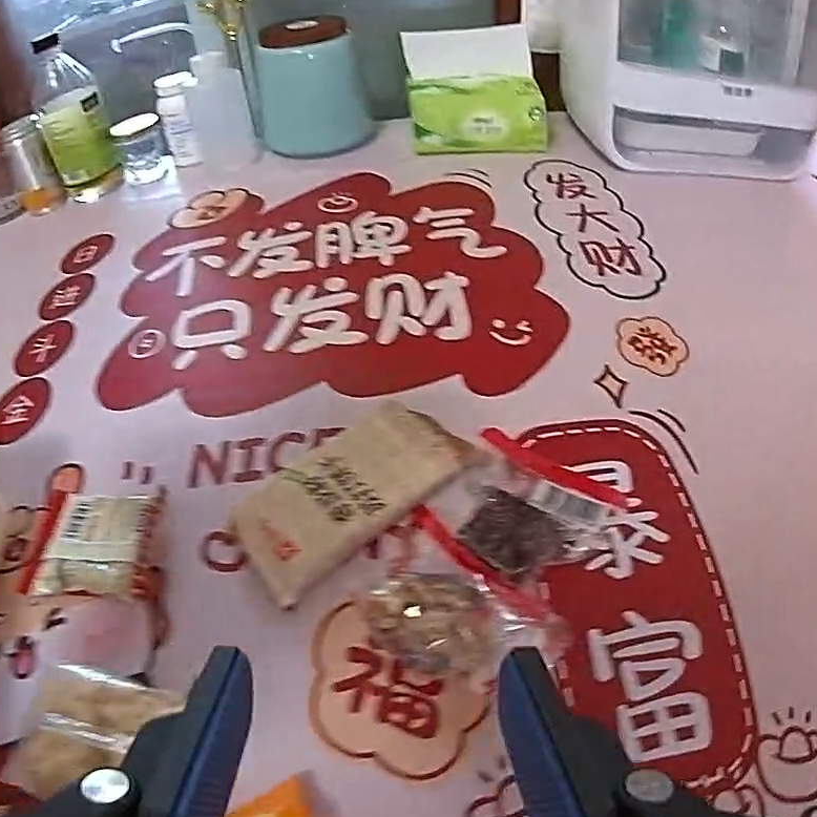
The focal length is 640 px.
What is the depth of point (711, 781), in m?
0.23
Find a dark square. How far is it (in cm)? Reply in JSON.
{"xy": [507, 529], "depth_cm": 29.2}
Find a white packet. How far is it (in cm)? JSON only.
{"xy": [92, 544], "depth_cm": 31.2}
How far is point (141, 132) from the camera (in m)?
0.56
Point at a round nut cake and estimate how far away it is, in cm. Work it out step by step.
Pixel: (425, 624)
Edge pixels: (368, 625), (499, 625)
Apparent size = 499 - 368 = 131 px
True size ~ 5.9 cm
Depth = focal length * true size / apparent size = 640 * 5.9 / 131 = 28.8 cm
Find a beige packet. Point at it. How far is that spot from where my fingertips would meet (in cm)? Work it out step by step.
Where the fingertips would meet: at (379, 671), depth ~ 12.9 cm
Beige packet: at (346, 507), depth ~ 31.3 cm
Forward = object depth - fingertip depth = 31.3 - 12.9 = 18.4 cm
Right of the fingertips ~ -1.5 cm
Down from the fingertips ~ -3.0 cm
Straight-line distance = sqrt(forward**2 + right**2 + down**2) = sqrt(18.4**2 + (-1.5)**2 + (-3.0)**2) = 18.7 cm
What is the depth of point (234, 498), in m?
0.34
